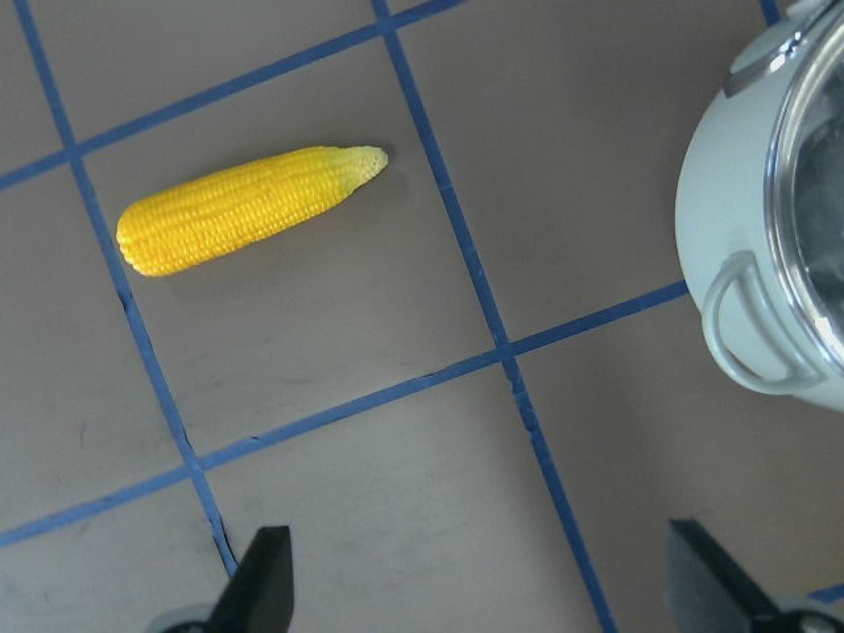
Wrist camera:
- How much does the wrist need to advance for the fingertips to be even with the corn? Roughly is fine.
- That'd be 238mm.
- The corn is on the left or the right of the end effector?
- Pretty sure it's left.
